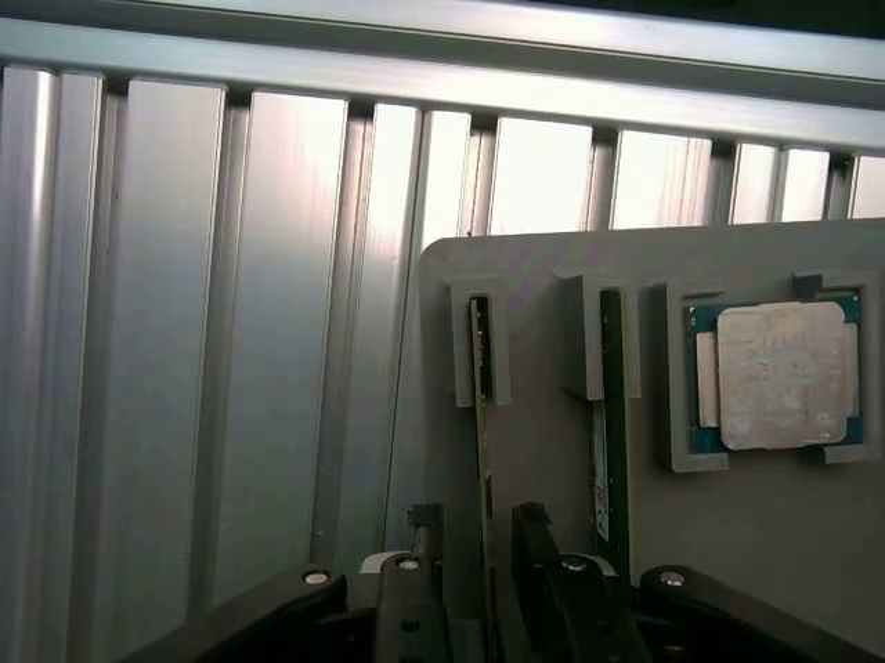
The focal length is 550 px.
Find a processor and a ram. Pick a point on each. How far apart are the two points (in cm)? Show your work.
Processor: at (769, 373), depth ≈ 16.0 cm
Ram: at (480, 415), depth ≈ 14.9 cm
Gap in the image plane ≈ 8.7 cm
Depth gap = 16.0 - 14.9 = 1.1 cm
Distance = √(gap in the image plane² + depth gap²) = √(8.7² + 1.1²) = 8.8 cm
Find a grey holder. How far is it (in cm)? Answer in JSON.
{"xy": [537, 456], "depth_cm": 17.3}
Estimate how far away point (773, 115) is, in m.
0.18
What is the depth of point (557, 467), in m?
0.17
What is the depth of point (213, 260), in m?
0.18
